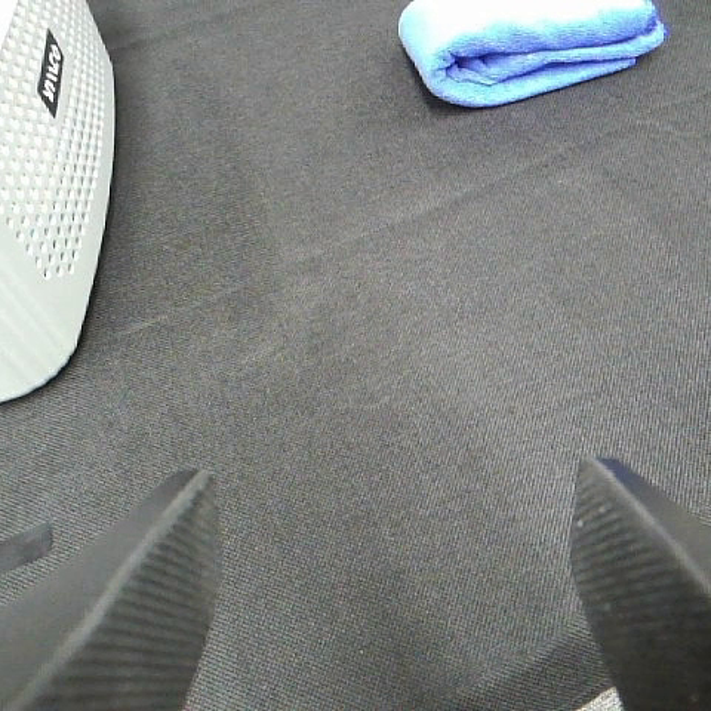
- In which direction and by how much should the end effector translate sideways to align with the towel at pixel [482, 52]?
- 6.9 cm right.
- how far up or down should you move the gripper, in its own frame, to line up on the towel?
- 6.7 cm up.
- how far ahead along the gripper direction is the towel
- 42.0 cm.
